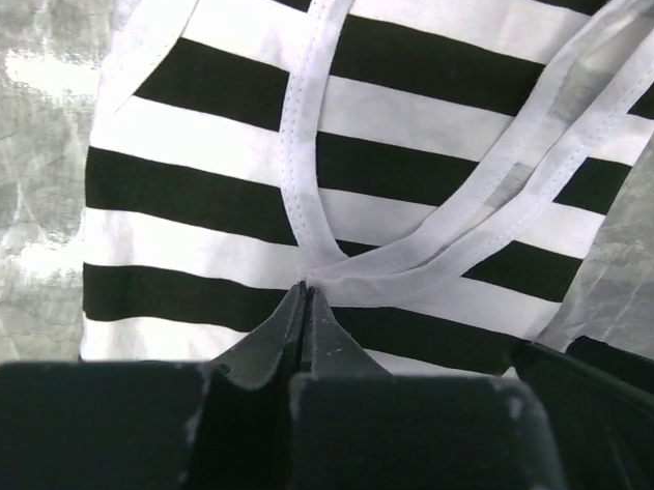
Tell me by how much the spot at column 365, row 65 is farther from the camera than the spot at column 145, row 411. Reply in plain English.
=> The additional distance from the camera to the spot at column 365, row 65, beyond the spot at column 145, row 411, is 0.11 meters.
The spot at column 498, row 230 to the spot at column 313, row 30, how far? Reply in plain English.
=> The Euclidean distance from the spot at column 498, row 230 to the spot at column 313, row 30 measures 0.10 meters.
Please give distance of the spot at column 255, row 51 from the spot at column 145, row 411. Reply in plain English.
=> The spot at column 255, row 51 and the spot at column 145, row 411 sit about 0.12 meters from each other.
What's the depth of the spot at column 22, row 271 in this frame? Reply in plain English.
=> The range from the camera to the spot at column 22, row 271 is 0.14 meters.
